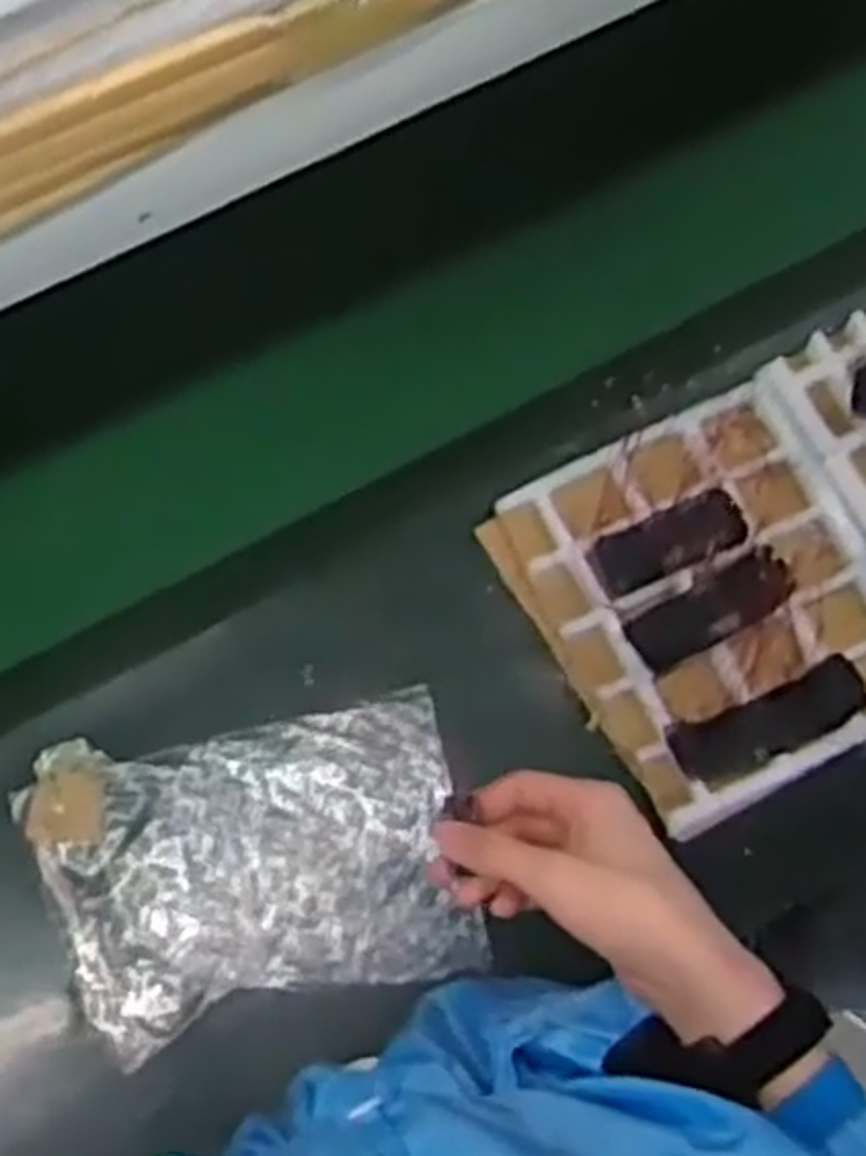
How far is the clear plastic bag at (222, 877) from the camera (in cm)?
85.9
